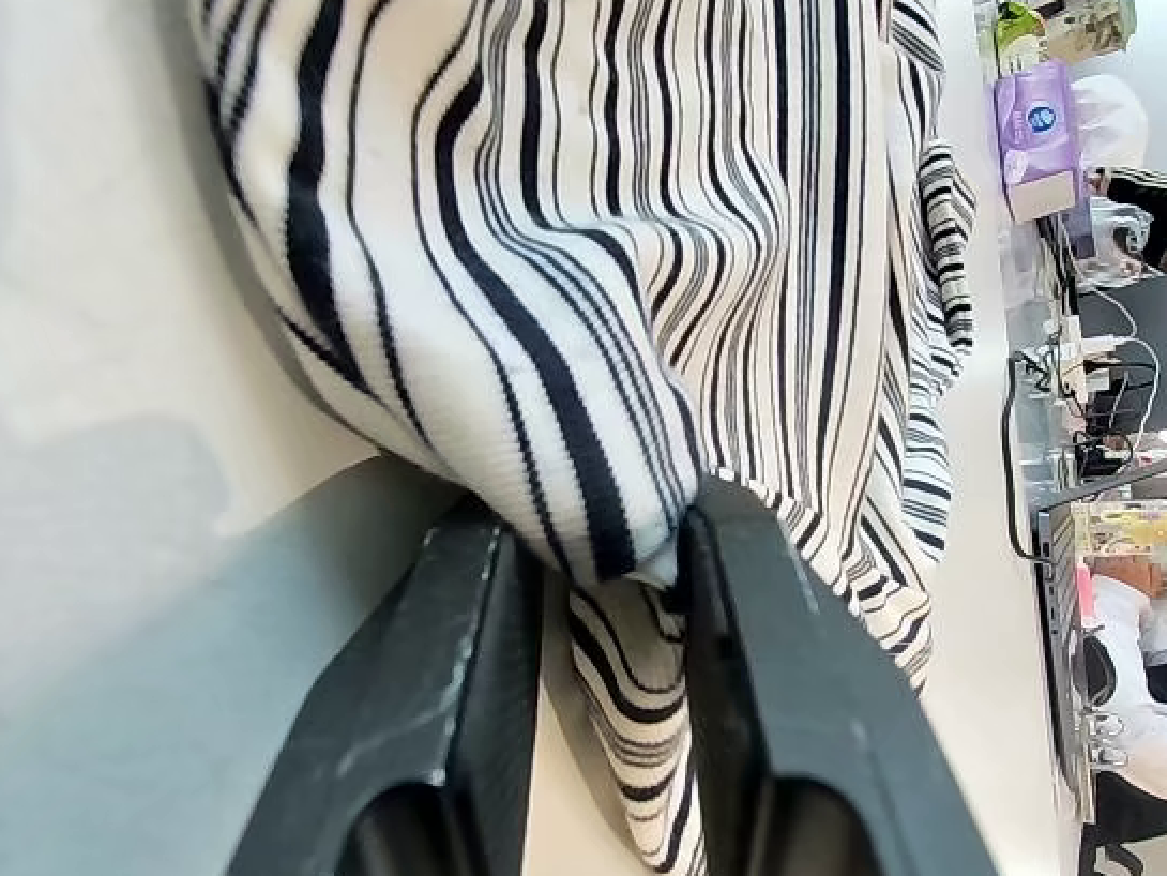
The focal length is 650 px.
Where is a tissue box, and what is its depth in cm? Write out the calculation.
Location: (1037, 121)
Edge pixels: (1029, 69), (1047, 213)
Size in pixels = sqrt((1047 - 1029)^2 + (213 - 69)^2) = 145 px
Real size: about 14.7 cm
Distance from the camera = focal length * real size / size in pixels = 650 * 14.7 / 145 = 65.9 cm
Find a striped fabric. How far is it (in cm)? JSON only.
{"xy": [480, 157], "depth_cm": 8.4}
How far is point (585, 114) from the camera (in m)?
0.11
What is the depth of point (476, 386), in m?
0.07
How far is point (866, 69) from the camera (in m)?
0.19
